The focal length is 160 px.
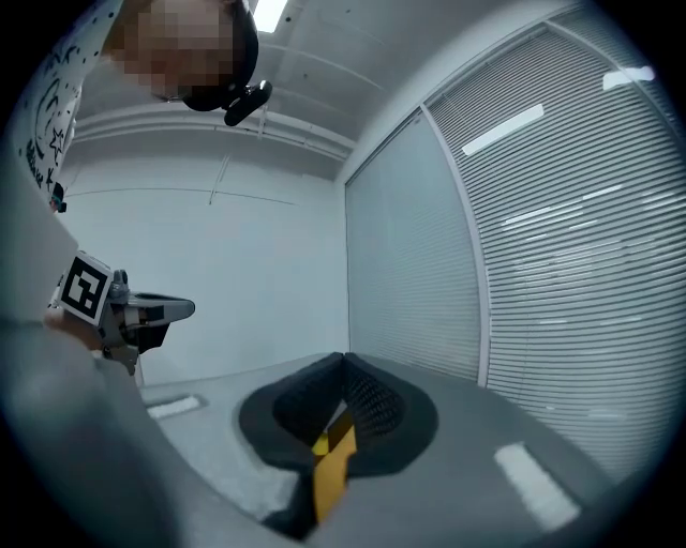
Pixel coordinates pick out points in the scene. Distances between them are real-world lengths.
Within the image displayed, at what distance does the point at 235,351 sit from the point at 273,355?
0.343 metres

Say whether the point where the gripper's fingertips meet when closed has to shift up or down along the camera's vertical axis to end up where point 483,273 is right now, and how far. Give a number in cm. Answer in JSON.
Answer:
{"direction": "up", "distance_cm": 4.3}

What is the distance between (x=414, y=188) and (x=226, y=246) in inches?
63.89

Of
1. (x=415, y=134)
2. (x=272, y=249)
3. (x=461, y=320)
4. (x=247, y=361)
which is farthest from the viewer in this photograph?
(x=272, y=249)

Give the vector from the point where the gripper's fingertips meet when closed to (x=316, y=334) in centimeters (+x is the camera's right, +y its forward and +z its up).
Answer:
(-26.6, 140.0, -56.5)

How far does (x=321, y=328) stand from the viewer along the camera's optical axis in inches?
60.66

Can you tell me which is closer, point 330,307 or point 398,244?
point 398,244

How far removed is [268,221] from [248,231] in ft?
0.776

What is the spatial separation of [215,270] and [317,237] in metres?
1.069

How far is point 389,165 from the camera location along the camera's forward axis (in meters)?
1.147

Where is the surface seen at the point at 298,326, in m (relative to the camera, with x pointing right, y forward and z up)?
(-0.435, 1.450, -0.527)

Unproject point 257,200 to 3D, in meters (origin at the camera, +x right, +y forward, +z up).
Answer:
(-0.927, 1.528, 0.754)

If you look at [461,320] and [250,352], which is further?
[250,352]

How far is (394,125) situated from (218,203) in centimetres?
180.5

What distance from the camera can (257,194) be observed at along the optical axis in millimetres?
1542

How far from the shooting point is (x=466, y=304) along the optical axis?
0.635 meters

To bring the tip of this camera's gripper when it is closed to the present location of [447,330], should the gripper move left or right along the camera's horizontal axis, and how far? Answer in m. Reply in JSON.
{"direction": "right", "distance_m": 0.518}

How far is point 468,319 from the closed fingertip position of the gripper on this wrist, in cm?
78.4

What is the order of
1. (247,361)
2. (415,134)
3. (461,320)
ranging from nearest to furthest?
(461,320), (415,134), (247,361)

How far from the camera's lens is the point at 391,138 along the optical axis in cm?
112.9

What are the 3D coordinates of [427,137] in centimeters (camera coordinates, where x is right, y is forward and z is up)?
(55.0, 83.0, 89.6)

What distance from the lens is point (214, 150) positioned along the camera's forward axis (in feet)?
4.474

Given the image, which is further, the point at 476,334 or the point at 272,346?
the point at 272,346

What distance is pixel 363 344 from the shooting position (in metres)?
1.262

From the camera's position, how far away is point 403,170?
102.0 cm

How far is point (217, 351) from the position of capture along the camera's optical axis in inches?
43.01

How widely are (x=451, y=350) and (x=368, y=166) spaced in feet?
5.348
